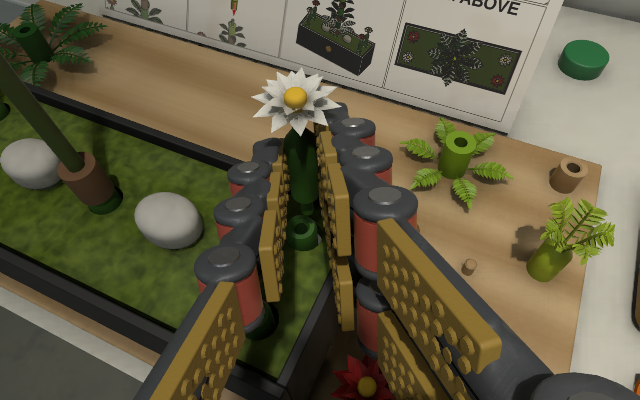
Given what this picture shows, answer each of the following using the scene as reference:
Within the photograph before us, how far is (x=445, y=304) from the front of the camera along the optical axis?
0.072 metres

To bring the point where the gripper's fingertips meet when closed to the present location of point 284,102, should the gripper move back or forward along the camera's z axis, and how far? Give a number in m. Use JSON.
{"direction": "back", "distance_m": 0.018}

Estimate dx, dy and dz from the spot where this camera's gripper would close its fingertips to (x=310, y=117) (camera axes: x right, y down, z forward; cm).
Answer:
(0.3, -1.8, -1.9)

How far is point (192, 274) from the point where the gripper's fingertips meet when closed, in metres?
0.087

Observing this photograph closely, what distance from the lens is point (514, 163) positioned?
0.340 metres

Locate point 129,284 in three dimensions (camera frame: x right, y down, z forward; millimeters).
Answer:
(-92, 41, 216)

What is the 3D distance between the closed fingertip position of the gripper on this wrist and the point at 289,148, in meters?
0.012

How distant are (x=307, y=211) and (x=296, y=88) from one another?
70 mm

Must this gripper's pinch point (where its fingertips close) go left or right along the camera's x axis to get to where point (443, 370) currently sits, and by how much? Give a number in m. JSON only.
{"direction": "right", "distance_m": 0.027}

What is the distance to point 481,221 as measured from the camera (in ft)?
1.028

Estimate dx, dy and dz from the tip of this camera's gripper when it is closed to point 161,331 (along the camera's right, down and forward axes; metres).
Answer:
(-0.063, 0.067, 0.029)

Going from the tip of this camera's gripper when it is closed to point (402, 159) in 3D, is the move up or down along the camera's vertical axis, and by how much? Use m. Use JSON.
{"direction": "up", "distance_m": 0.022}

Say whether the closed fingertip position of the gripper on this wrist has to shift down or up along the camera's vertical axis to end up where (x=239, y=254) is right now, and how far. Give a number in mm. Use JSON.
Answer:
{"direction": "down", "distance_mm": 22}

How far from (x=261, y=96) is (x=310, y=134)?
0.076ft

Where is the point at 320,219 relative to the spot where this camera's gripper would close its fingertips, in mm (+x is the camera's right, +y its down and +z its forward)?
(7, 19, 64)

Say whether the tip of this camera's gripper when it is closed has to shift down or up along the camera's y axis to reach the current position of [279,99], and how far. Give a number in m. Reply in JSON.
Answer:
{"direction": "up", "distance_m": 0.025}

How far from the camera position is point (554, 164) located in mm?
338

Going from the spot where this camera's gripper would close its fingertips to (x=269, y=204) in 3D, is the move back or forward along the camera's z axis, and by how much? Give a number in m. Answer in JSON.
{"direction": "back", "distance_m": 0.033}

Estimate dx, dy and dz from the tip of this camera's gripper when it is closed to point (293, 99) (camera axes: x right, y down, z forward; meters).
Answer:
(-0.002, -0.024, -0.021)
